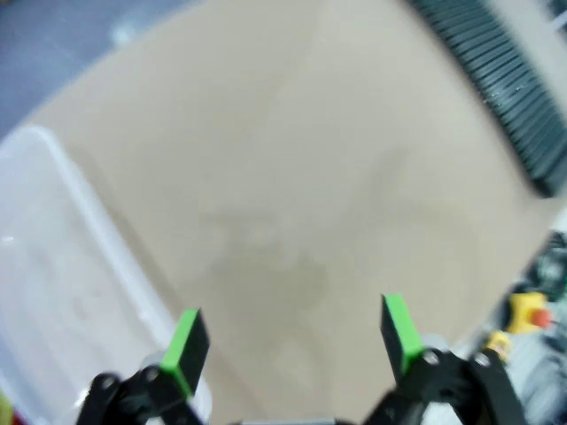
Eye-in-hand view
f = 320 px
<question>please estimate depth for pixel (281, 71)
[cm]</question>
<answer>Roughly 36.7 centimetres from the viewpoint.</answer>
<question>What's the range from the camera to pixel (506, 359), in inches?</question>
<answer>I'd say 21.1 inches.</answer>
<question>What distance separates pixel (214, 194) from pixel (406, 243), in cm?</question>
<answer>About 23.6 centimetres, straight-line.</answer>
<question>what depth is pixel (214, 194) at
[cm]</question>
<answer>I'd estimate 34.9 centimetres.</answer>
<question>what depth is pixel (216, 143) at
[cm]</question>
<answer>That's 35.2 centimetres.</answer>
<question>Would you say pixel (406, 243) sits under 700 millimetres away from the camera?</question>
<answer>Yes.</answer>
